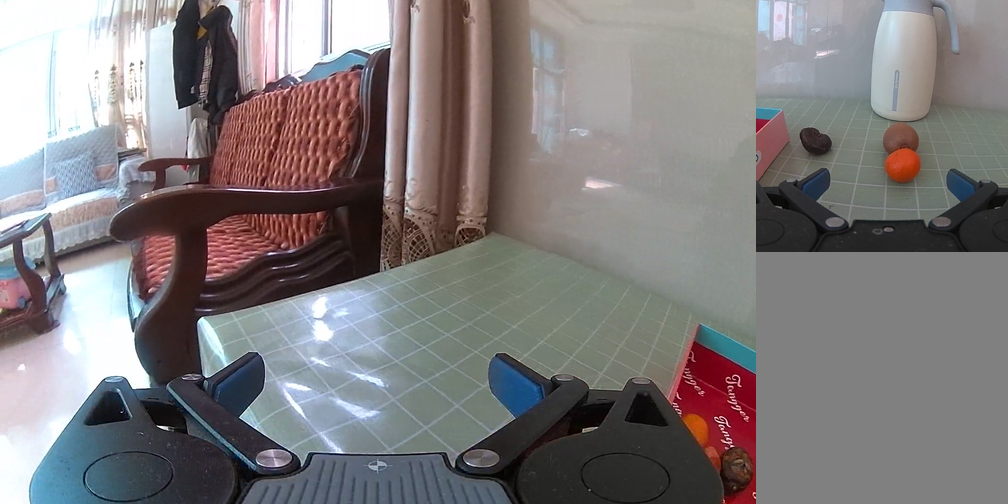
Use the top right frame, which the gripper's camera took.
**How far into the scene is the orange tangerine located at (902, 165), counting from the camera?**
Estimated at 0.194m.

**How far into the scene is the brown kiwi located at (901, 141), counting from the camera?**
Estimated at 0.228m.

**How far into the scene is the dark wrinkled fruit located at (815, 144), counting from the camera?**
Estimated at 0.238m.

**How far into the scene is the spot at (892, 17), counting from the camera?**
Estimated at 0.275m.

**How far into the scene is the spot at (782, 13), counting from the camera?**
Estimated at 0.367m.

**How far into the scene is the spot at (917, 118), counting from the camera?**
Estimated at 0.349m.

